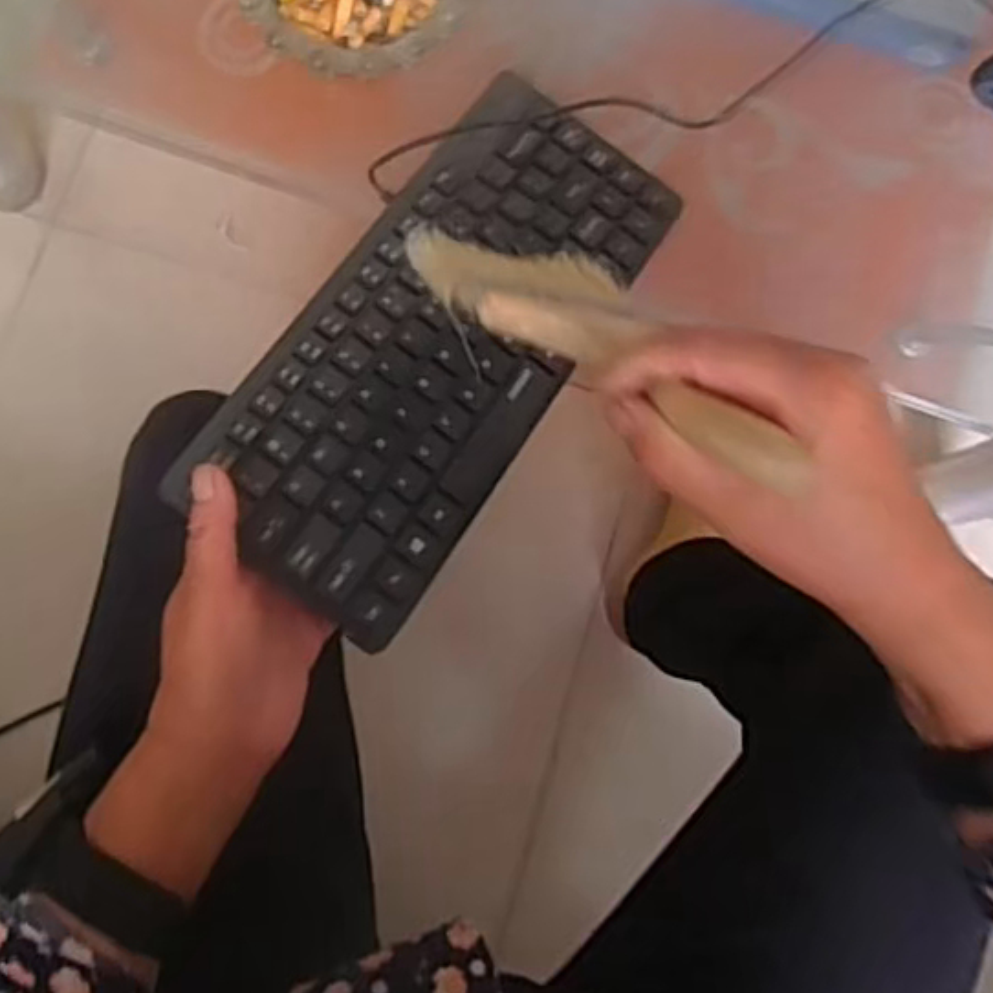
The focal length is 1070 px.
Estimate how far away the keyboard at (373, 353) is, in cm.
52.6
